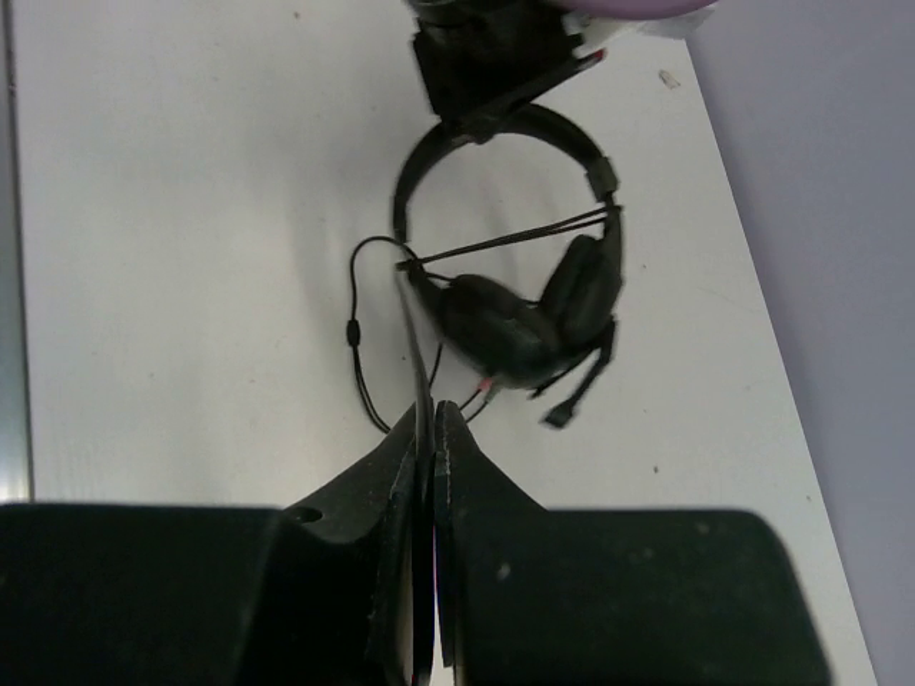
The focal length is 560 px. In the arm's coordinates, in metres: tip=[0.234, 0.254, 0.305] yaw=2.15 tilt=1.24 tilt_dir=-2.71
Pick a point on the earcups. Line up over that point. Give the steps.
Earcups: pixel (501, 322)
Going straight down, the gripper lands at: (286, 489)
Error right in the image: about 0.099 m
Error up in the image: about 0.094 m
Image right, in the arm's axes = (cos(yaw), sin(yaw)) = (cos(2.15), sin(2.15)) = (-0.547, 0.837)
Image up, in the arm's axes = (-sin(yaw), cos(yaw)) = (-0.837, -0.547)
Move = error right * image right + error up * image up = 0.099 * (-0.547, 0.837) + 0.094 * (-0.837, -0.547) = (-0.133, 0.031) m
Target = tip + move = (0.234, 0.254) + (-0.133, 0.031) = (0.101, 0.285) m
Length of the move = sqrt((-0.133)^2 + 0.031^2) = 0.137 m
Lined up to begin with (within 0.02 m)? 0.137 >= 0.02, so no
